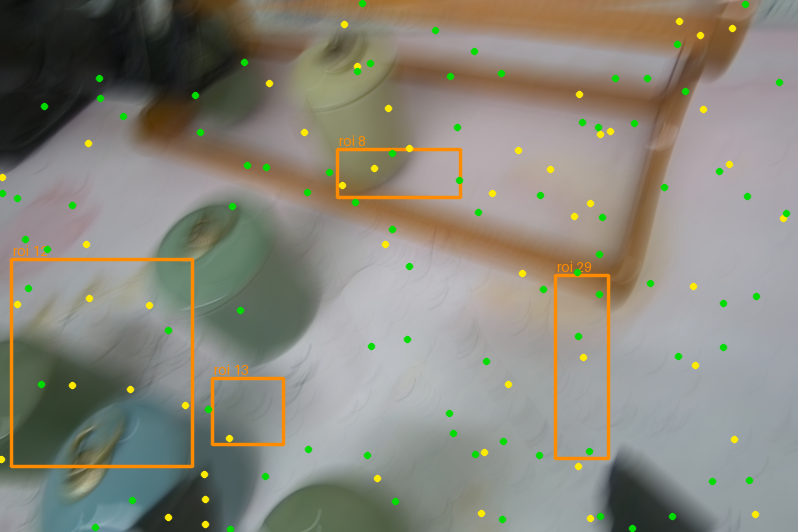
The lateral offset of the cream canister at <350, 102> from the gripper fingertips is 4 cm left.
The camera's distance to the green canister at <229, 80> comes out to 41 cm.
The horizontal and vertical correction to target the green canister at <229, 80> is 18 cm left and 5 cm up.
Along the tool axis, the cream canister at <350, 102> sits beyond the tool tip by 24 cm.
